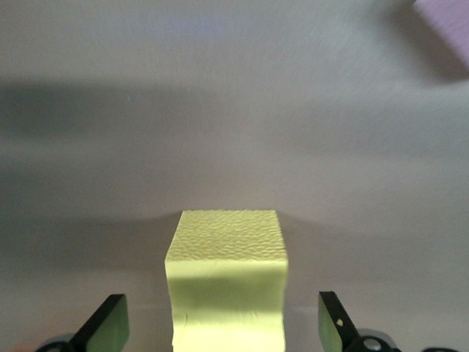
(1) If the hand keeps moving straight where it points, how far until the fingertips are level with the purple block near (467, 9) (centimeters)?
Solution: It's 2.9 centimeters.
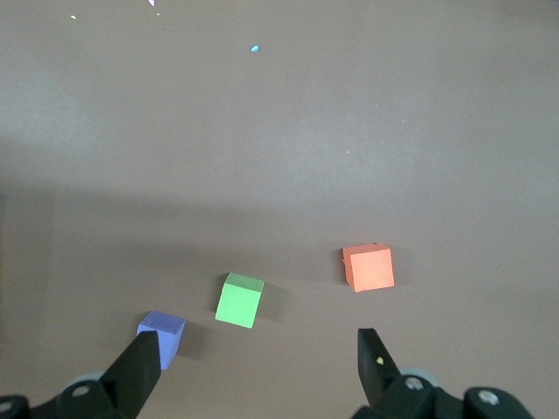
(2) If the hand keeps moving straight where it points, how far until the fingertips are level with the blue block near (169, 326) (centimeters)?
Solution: It's 35.7 centimeters.
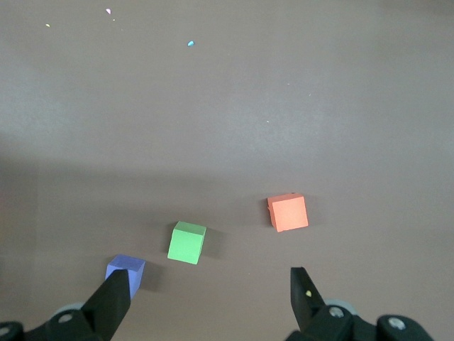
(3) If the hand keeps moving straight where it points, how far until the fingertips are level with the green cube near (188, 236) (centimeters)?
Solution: It's 35.2 centimeters.
